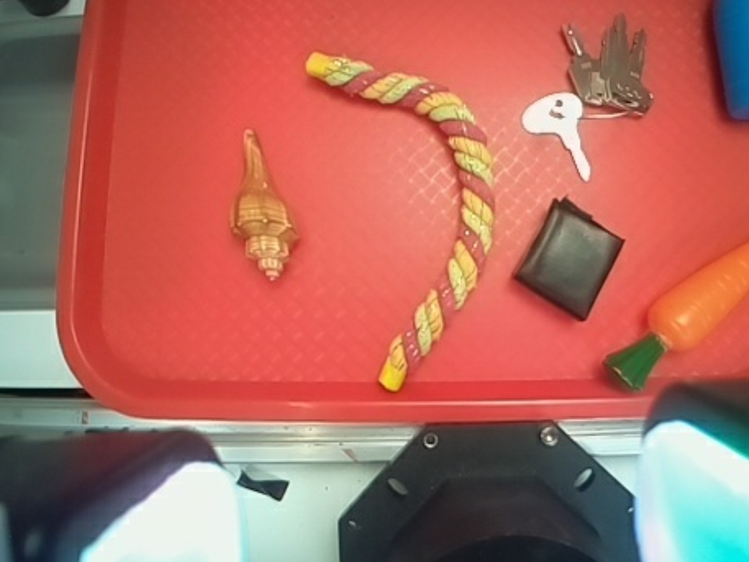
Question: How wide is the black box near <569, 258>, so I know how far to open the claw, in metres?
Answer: 0.04 metres.

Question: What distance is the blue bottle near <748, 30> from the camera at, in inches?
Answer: 12 inches.

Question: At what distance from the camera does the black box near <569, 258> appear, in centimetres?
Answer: 27 centimetres.

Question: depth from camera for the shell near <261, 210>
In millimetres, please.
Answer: 270 millimetres.

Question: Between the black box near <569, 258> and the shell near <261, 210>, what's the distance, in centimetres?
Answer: 16 centimetres.

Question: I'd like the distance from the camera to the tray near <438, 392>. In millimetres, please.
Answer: 273 millimetres.

